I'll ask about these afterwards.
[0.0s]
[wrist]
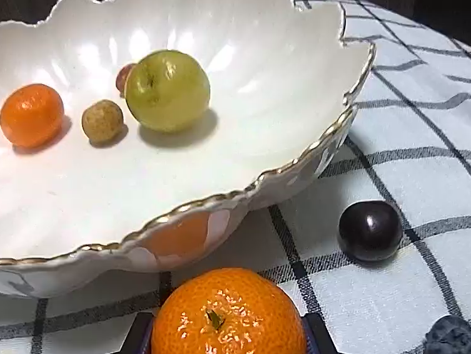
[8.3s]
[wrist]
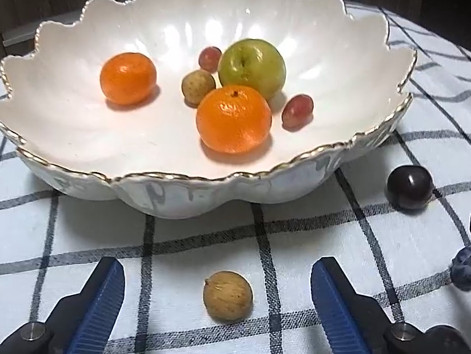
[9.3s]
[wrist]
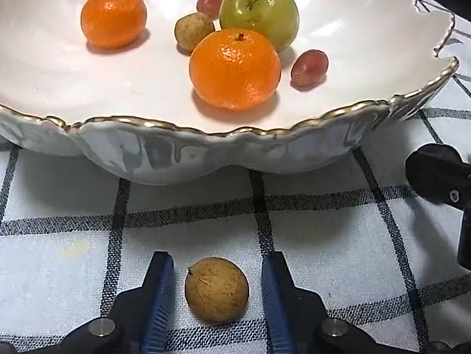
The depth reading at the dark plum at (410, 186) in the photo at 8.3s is 0.18 m.
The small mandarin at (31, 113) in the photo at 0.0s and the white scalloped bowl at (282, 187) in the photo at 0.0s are 0.17 m apart.
